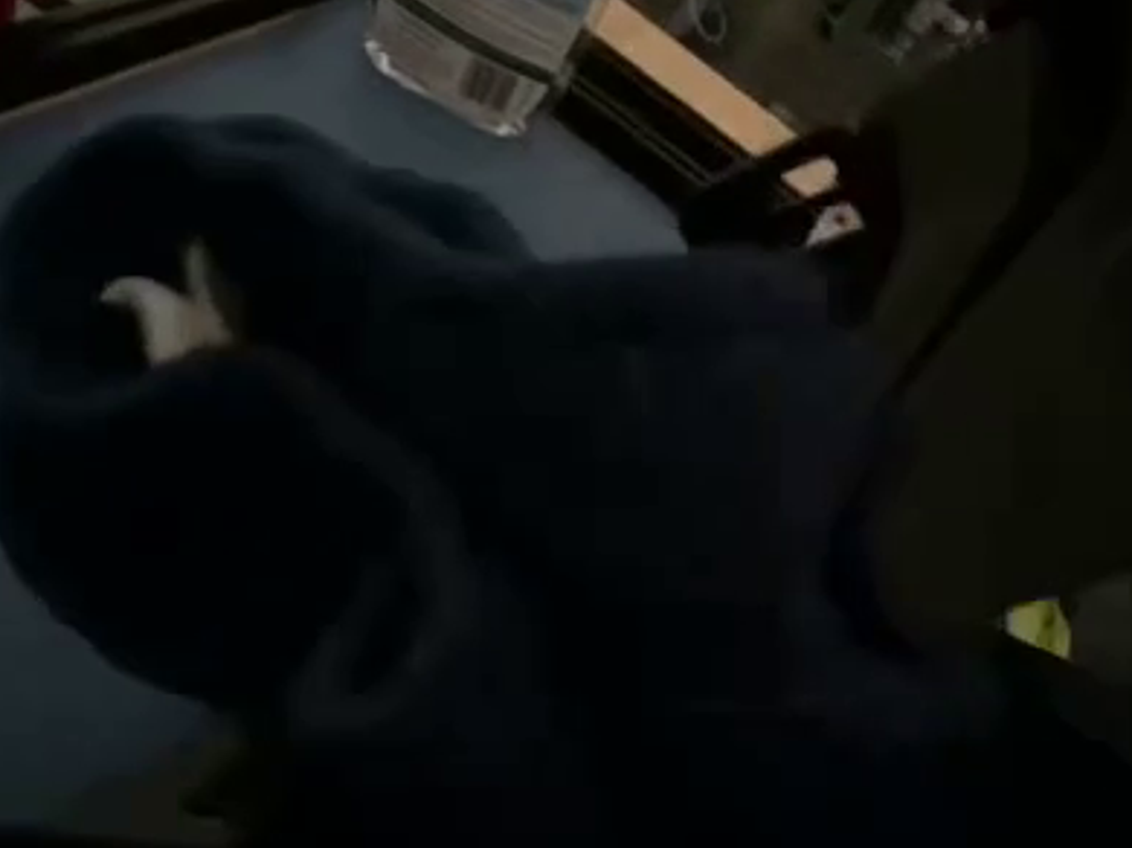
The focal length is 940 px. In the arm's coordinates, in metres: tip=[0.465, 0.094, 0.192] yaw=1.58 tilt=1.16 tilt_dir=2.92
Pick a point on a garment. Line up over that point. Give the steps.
Garment: pixel (538, 532)
Spot straight below the gripper: (689, 646)
Offset right in the image: about -0.027 m
Offset up in the image: about -0.007 m, after correcting for the viewing angle (in raw pixels, the point is above the landing spot)
Image right, in the arm's axes = (cos(yaw), sin(yaw)) = (cos(1.58), sin(1.58)) = (-0.009, 1.000)
Image up, in the arm's axes = (-sin(yaw), cos(yaw)) = (-1.000, -0.009)
Move = offset right * image right + offset up * image up = -0.027 * (-0.009, 1.000) + (-0.007) * (-1.000, -0.009) = (0.007, -0.027) m
Target = tip + move = (0.465, 0.094) + (0.007, -0.027) = (0.472, 0.067) m
Distance to move = sqrt(0.007^2 + (-0.027)^2) = 0.028 m
Lined up before the move (within 0.02 m)? 0.028 >= 0.02, so no
